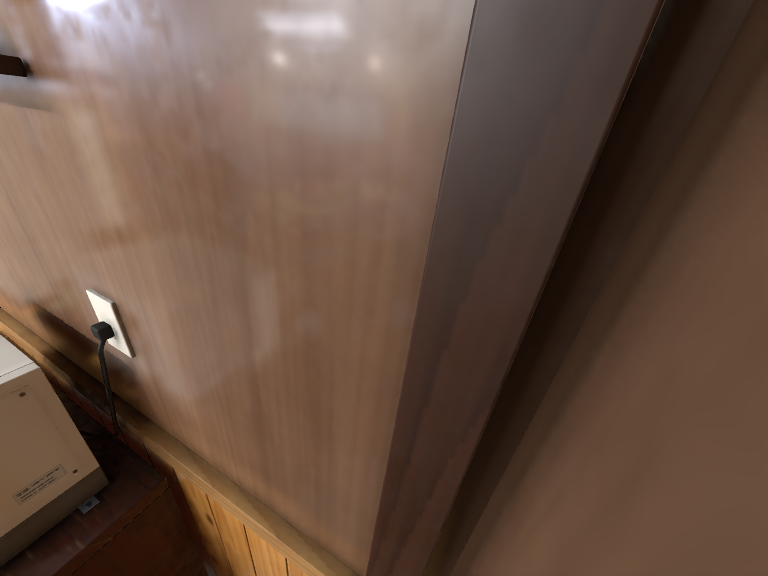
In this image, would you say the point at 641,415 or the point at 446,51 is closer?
the point at 641,415

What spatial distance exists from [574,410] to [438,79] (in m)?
0.17

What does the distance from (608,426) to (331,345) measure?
20.7 centimetres

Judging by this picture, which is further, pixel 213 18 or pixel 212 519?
pixel 212 519

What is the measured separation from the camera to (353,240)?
212mm

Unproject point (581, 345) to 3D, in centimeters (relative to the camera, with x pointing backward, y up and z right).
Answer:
(-15.4, -2.9, 10.1)

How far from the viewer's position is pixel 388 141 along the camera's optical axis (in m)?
0.17

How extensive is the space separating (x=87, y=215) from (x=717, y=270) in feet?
1.84

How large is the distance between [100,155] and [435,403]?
1.348 ft

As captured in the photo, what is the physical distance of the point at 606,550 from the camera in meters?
0.08

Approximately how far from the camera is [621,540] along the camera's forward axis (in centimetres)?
7.4

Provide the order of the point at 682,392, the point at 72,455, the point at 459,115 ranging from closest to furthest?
the point at 682,392
the point at 459,115
the point at 72,455

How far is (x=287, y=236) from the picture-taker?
0.785 ft

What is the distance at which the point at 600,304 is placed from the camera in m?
0.15

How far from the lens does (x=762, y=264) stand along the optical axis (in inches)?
2.37

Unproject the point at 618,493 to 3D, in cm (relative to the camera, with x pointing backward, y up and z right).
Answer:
(-8.1, -5.5, 6.3)

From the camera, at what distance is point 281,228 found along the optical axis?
239mm

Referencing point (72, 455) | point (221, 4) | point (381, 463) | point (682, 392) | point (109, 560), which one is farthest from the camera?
point (109, 560)

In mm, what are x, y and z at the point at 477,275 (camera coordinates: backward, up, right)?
(-128, 5, 40)

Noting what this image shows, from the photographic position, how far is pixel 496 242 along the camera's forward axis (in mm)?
119

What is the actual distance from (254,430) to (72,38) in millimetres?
448

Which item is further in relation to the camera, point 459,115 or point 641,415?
point 459,115

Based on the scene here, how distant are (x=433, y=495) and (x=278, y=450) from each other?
0.903 feet
